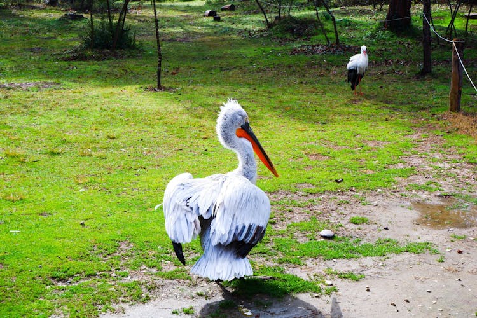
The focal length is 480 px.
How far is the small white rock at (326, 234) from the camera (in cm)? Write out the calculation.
Opposite edges: (319, 232), (334, 235)
Physical span ≈ 20.3 cm
Apparent span = sqrt((334 - 319)^2 + (235 - 232)^2) = 15 px
Depth = focal length * physical span / apparent span = 480 * 20.3 / 15 = 649.6 cm
